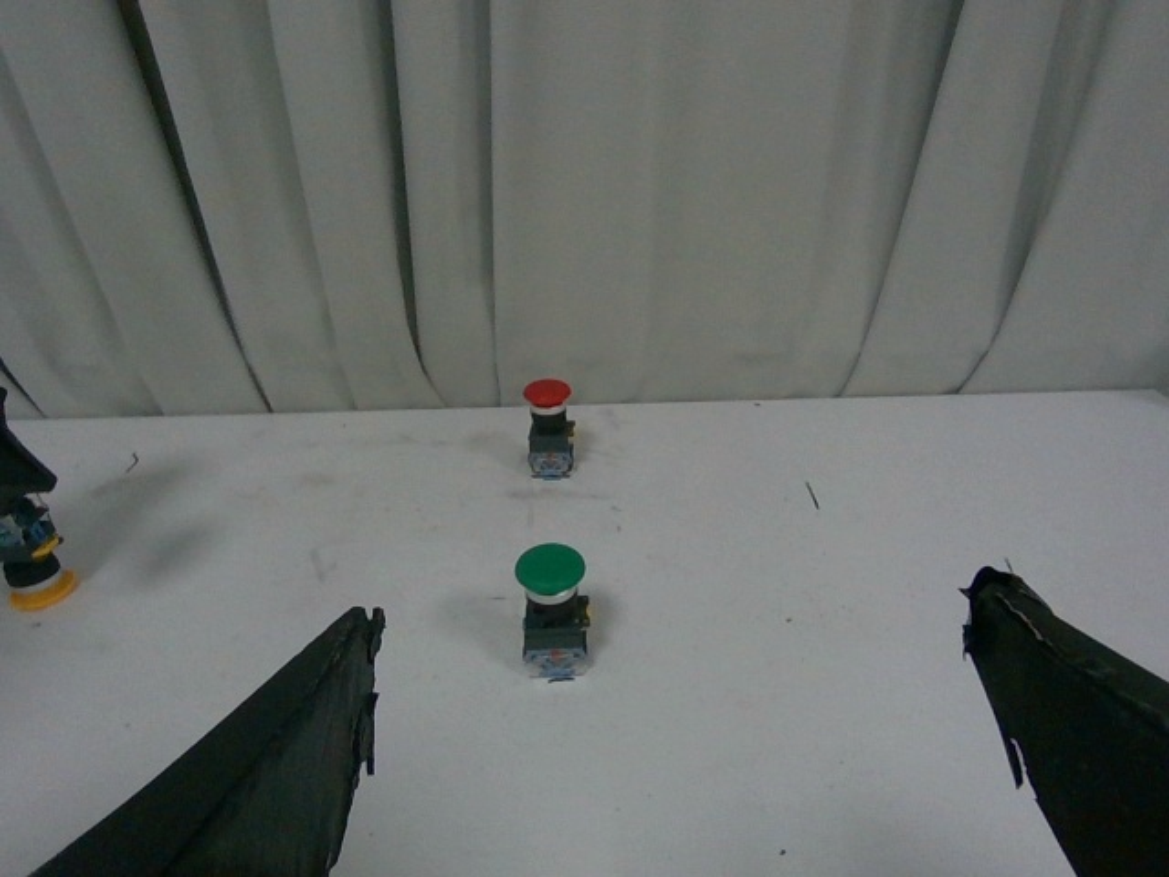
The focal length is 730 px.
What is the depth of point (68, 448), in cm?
67.4
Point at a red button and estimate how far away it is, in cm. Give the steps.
Pixel: (545, 393)
Edge pixels: (525, 393), (570, 393)
Apparent span = 570 - 525 = 45 px
Actual span ≈ 3.6 cm
Distance from the camera = focal length × actual span / apparent span = 730 × 3.6 / 45 = 58.4 cm
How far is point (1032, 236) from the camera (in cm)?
60.3
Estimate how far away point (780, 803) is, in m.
0.35
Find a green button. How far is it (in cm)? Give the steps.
Pixel: (550, 567)
Edge pixels: (519, 580), (581, 557)
Apparent span = √((581 - 519)² + (580 - 557)²) = 66 px
Actual span ≈ 3.5 cm
Distance from the camera = focal length × actual span / apparent span = 730 × 3.5 / 66 = 38.7 cm
